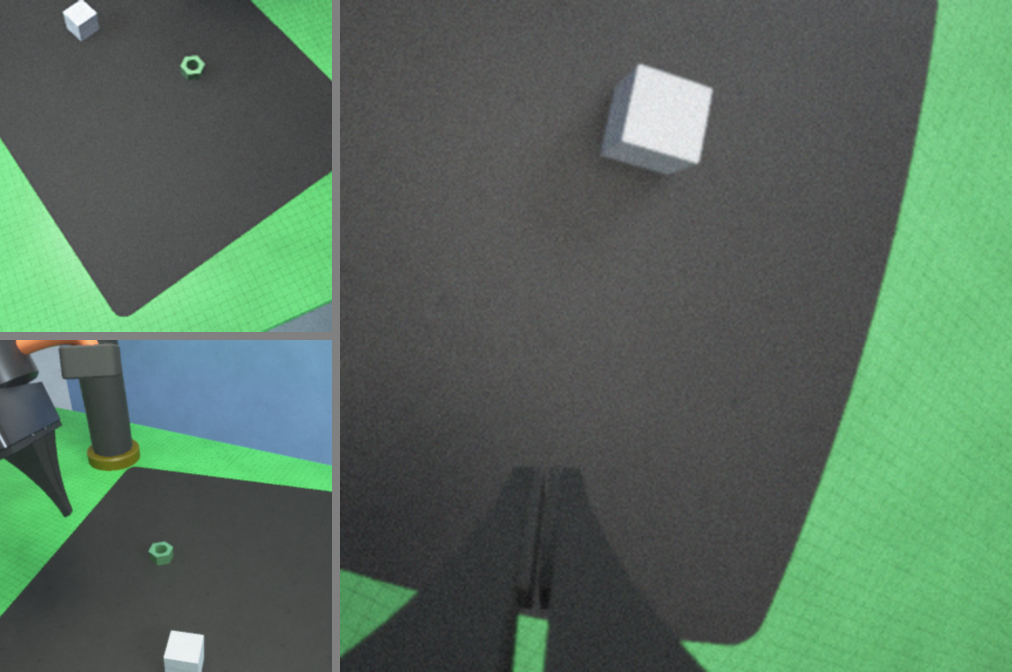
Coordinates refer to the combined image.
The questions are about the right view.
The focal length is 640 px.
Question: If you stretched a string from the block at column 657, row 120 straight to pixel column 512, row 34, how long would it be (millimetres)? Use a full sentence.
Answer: Measured in 3D, the distance from the block at column 657, row 120 to pixel column 512, row 34 is 71 millimetres.

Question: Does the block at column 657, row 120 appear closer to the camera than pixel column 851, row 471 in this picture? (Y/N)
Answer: Y.

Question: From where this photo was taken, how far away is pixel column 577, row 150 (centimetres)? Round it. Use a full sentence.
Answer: The distance from the camera to pixel column 577, row 150 is 24 centimetres.

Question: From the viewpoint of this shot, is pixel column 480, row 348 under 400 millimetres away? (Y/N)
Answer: Y.

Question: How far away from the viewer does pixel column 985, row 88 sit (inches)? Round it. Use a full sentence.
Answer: Pixel column 985, row 88 appears at a camera distance of 13 inches.

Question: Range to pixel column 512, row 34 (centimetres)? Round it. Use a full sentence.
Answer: Pixel column 512, row 34 sits 23 centimetres from the camera.

